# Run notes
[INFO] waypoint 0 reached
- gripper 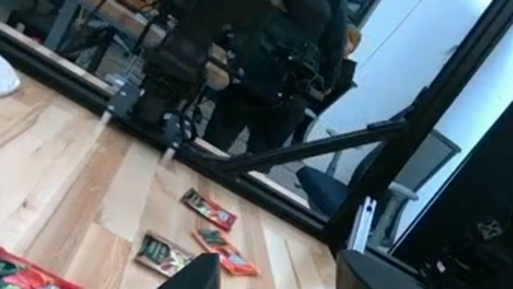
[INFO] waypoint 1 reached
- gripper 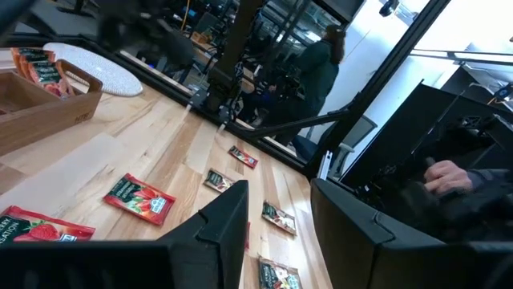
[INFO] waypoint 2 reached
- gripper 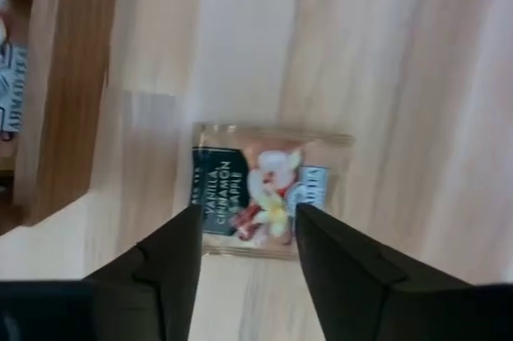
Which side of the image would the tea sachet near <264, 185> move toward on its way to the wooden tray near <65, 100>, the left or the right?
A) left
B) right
A
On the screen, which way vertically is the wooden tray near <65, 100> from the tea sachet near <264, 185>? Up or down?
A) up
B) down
A
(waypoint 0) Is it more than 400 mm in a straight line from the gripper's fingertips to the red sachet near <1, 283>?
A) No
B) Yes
A
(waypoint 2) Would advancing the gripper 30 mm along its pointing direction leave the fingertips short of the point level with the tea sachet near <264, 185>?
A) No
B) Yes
B
